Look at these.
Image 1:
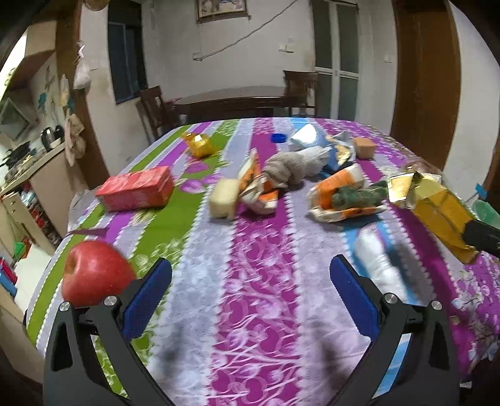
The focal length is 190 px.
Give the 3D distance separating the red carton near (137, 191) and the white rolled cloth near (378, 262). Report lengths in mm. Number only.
298
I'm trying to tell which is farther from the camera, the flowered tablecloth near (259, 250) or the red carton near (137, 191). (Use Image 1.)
red carton
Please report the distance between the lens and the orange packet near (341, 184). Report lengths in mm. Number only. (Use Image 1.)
211
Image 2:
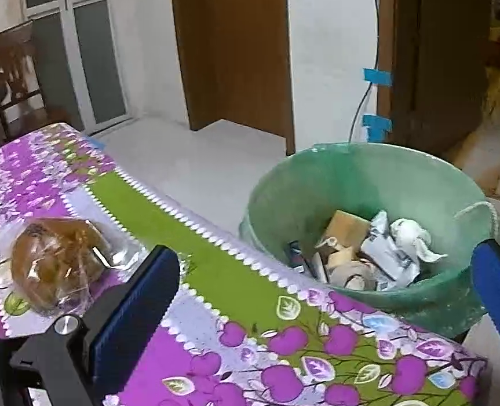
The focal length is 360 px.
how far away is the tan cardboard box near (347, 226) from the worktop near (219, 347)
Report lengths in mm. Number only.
275
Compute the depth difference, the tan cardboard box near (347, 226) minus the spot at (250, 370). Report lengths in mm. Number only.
241
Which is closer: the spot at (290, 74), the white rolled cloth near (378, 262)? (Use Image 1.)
white rolled cloth near (378, 262)
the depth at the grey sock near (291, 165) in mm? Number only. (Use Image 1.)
252
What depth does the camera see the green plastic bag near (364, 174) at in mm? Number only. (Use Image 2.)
437
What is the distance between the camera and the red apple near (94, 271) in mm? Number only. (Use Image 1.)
99
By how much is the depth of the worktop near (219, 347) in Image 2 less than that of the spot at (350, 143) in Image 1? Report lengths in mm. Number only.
117
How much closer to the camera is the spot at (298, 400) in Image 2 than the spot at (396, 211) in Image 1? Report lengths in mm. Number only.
34
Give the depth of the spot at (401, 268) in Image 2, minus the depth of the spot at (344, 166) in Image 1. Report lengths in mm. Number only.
63
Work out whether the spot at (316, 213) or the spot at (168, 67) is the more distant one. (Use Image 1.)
spot at (168, 67)
